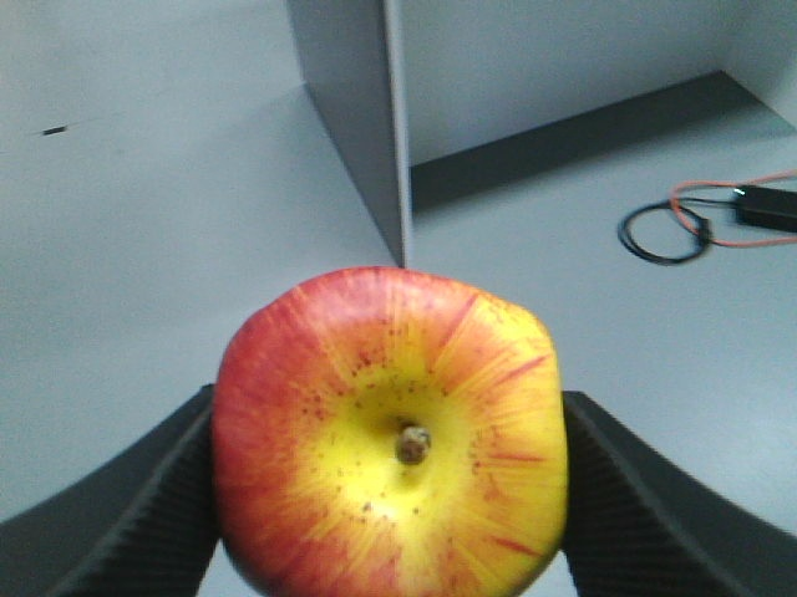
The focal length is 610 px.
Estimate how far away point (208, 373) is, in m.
1.257
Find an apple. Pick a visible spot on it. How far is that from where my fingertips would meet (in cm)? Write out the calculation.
Where the fingertips would meet: at (397, 432), depth ≈ 12.0 cm
Apple: at (392, 435), depth ≈ 10.4 cm
Ahead = object depth - fingertip depth = 10.4 - 12.0 = -1.6 cm
Right of the fingertips ≈ -0.1 cm
Down from the fingertips ≈ -0.3 cm
Total distance = sqrt(ahead^2 + right^2 + down^2) = sqrt((-1.6)^2 + (-0.1)^2 + (-0.3)^2) = 1.6 cm
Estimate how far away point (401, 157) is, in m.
1.136
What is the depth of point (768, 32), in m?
1.626
